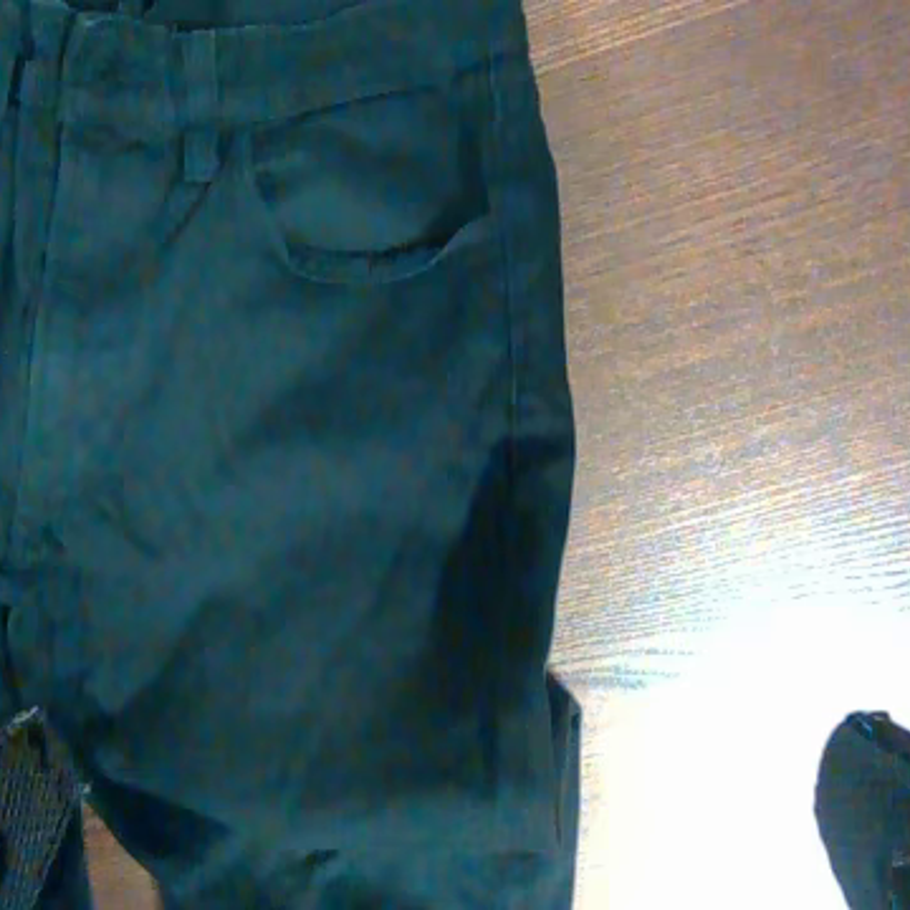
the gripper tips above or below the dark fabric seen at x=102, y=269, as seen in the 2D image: below
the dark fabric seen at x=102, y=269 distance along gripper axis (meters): 0.278
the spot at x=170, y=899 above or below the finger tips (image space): below
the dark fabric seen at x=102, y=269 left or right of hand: left
